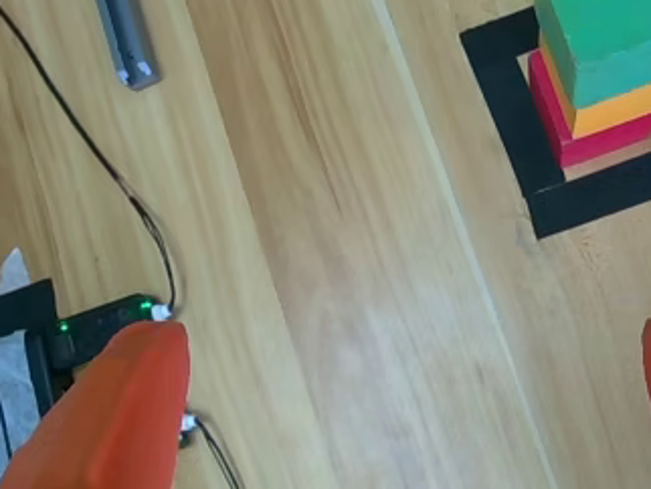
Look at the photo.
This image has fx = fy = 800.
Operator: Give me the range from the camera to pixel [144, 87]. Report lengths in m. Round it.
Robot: ~0.40 m
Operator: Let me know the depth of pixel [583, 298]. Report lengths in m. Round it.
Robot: ~0.33 m
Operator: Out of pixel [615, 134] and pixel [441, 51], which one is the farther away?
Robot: pixel [441, 51]
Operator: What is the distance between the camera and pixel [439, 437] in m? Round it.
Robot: ~0.34 m
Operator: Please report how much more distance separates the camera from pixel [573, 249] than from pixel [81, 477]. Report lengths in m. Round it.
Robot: ~0.24 m
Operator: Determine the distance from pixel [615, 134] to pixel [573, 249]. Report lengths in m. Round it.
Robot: ~0.05 m
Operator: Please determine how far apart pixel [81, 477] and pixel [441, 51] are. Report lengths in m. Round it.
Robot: ~0.30 m
